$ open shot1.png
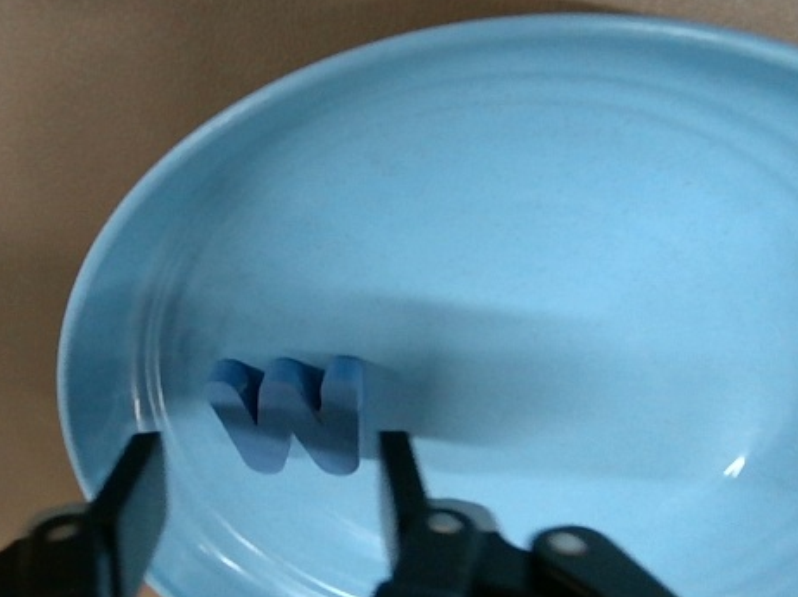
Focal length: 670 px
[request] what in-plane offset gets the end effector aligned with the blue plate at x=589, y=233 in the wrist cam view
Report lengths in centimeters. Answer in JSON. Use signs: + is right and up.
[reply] {"right_cm": 6.6, "up_cm": 6.0}
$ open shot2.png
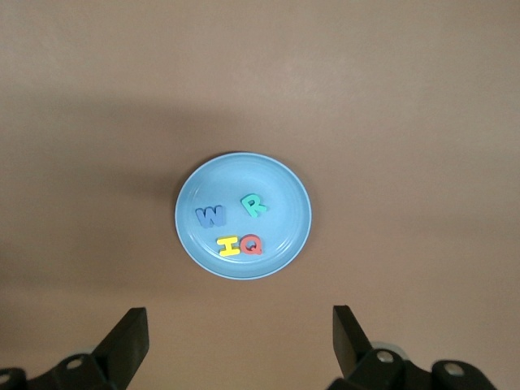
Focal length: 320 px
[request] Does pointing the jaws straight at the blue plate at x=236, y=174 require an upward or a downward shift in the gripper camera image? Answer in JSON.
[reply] {"answer": "up"}
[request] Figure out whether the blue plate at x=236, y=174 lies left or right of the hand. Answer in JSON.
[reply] {"answer": "left"}
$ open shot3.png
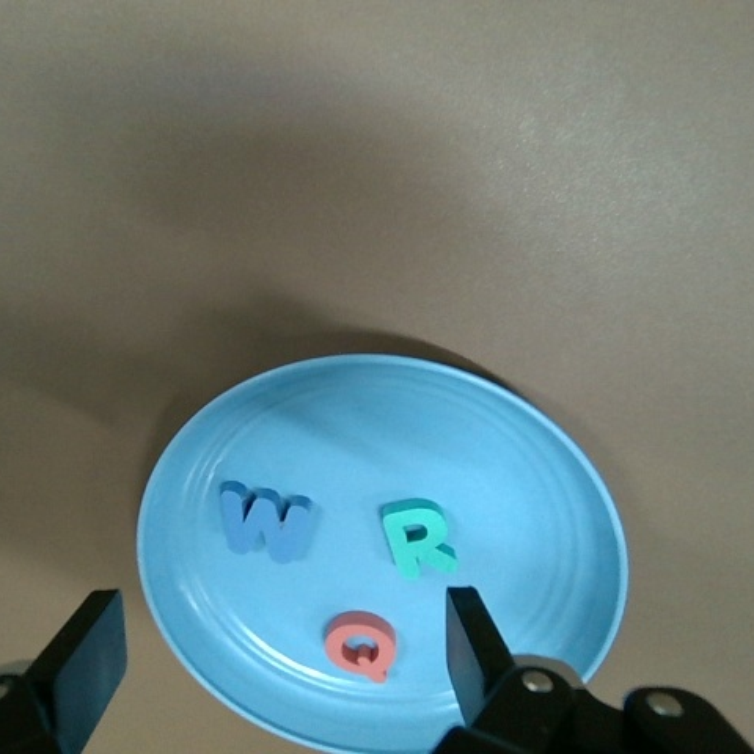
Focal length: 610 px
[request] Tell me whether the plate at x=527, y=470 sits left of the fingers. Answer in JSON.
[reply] {"answer": false}
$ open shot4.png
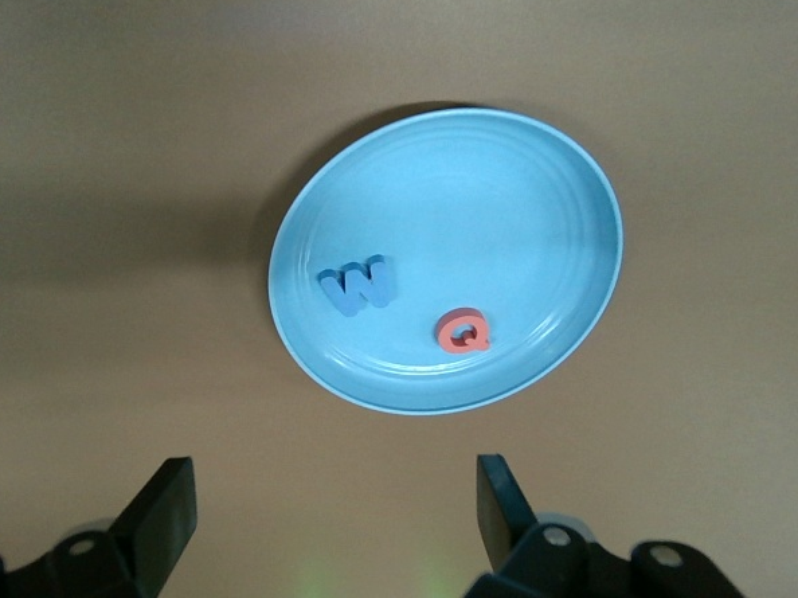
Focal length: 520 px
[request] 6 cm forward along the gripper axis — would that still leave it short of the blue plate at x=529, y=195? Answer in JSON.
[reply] {"answer": true}
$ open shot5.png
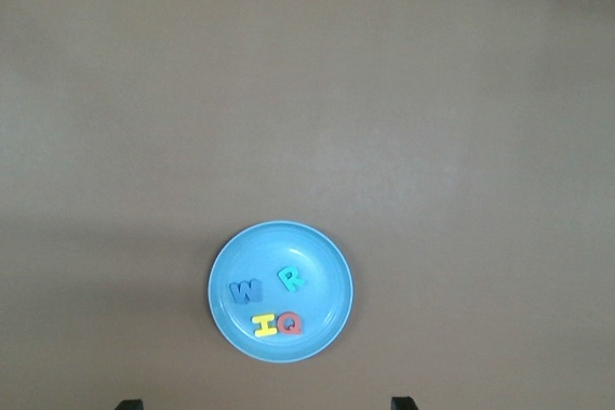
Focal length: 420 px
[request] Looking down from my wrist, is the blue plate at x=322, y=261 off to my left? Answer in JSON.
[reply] {"answer": false}
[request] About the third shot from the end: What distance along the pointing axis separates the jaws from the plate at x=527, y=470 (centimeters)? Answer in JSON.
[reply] {"answer_cm": 7.9}
